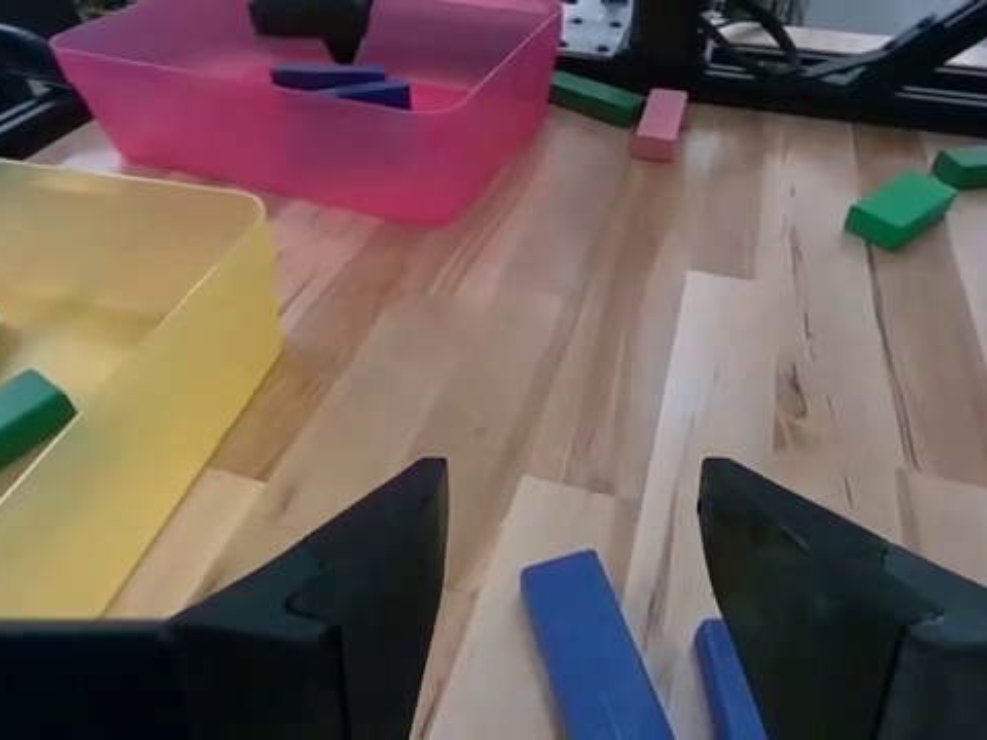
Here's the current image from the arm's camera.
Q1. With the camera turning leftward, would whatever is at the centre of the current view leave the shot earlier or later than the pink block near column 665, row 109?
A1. later

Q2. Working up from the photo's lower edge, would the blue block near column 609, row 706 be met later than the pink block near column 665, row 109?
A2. no

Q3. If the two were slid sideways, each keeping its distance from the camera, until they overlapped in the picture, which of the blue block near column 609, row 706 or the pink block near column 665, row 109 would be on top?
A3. the blue block

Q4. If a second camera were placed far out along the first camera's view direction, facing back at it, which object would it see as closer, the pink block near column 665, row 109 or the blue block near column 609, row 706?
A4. the pink block

